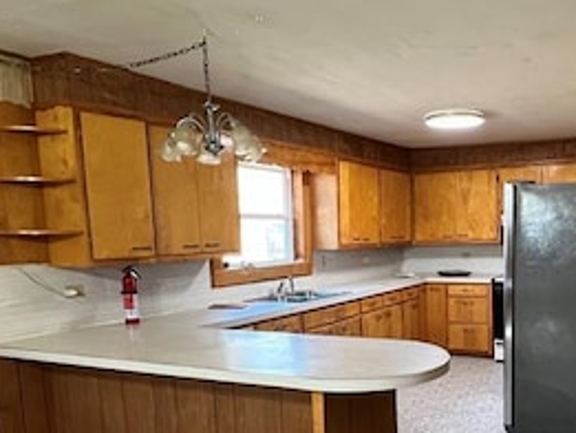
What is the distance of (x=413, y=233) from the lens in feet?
21.7

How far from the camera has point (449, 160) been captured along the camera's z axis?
6.37 meters

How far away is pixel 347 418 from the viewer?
7.73 ft

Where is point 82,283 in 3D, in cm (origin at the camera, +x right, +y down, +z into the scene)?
(-115, 44, 381)

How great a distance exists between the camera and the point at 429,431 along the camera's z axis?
3.85 metres

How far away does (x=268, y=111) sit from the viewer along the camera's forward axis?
474 centimetres

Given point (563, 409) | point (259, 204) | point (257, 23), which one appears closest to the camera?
point (257, 23)

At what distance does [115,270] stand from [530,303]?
8.85 feet

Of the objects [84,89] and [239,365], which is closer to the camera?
[239,365]

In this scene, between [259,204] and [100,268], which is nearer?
[100,268]

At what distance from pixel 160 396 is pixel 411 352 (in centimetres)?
141

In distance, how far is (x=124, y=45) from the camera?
3335 millimetres

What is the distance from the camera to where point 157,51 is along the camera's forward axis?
341 cm

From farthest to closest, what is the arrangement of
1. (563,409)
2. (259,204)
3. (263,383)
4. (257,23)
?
(259,204), (563,409), (257,23), (263,383)

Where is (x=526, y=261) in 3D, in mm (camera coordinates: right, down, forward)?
(1611, 294, 3615)

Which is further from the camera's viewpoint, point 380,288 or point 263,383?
point 380,288

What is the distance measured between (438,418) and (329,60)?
2.64 m

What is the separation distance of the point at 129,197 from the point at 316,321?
1659 millimetres

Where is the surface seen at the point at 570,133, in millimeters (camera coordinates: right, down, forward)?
(2824, -841, 5415)

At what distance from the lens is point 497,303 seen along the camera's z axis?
573 cm

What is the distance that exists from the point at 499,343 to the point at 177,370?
407 cm

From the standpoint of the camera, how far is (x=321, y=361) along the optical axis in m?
2.43

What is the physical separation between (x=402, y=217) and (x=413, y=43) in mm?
3579
